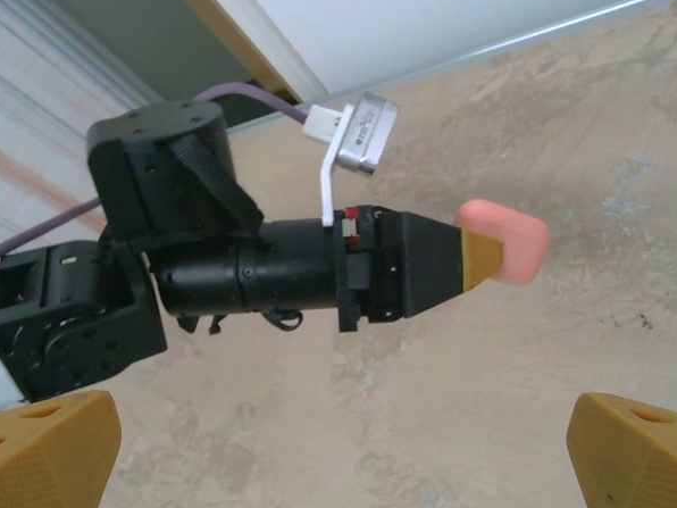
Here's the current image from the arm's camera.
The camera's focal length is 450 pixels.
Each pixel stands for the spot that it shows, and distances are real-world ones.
Going straight from pixel (243, 46) to pixel (542, 207) covers 0.608 meters.
In the real scene, pixel (415, 419) and pixel (596, 458) are separated by 0.288 meters, point to point.
Comparing how far pixel (36, 371) and pixel (280, 411) are from the camera, the farther is pixel (280, 411).
